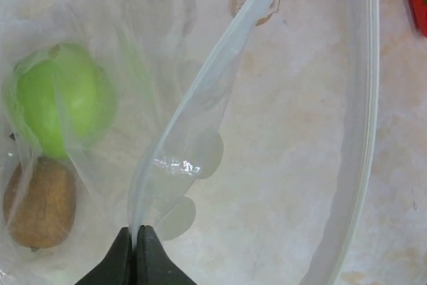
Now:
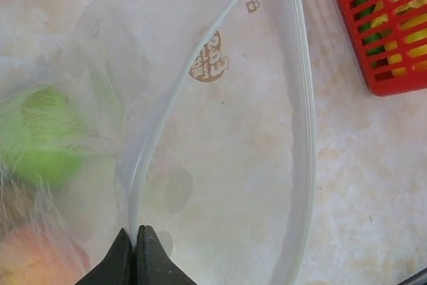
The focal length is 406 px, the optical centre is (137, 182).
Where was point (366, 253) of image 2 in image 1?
[408, 243]
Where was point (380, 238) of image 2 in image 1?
[424, 227]
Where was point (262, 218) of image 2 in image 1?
[297, 203]
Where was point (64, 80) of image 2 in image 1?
[85, 46]
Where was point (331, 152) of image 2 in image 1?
[376, 132]
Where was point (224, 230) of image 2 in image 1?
[255, 214]
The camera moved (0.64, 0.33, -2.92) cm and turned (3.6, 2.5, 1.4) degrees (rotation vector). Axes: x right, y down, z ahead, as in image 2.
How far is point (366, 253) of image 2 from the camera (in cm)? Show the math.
Same point in image 1: (408, 243)
Lens distortion: small
With the camera's turn undone = (408, 243) rotated by (-3.6, -2.5, -1.4) degrees = (388, 261)
Shift in x = 388 - 366 = 22 px
Pixels from centre = 388 - 137 = 251 px
Depth = (focal length * move right - pixels from centre * move ahead) / shift = (406 * 0.64 - 251 * (-2.92)) / 22 = (259.84 - (-732.92)) / 22 = 992.76 / 22 = 45.1 cm
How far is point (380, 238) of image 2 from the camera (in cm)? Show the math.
Same point in image 1: (424, 227)
Lens distortion: small
With the camera's turn undone = (424, 227) rotated by (-3.6, -2.5, -1.4) degrees = (402, 245)
Shift in x = 402 - 380 = 22 px
Pixels from centre = 402 - 137 = 265 px
Depth = (focal length * move right - pixels from centre * move ahead) / shift = (406 * 0.64 - 265 * (-2.92)) / 22 = (259.84 - (-773.8)) / 22 = 1033.64 / 22 = 47.0 cm
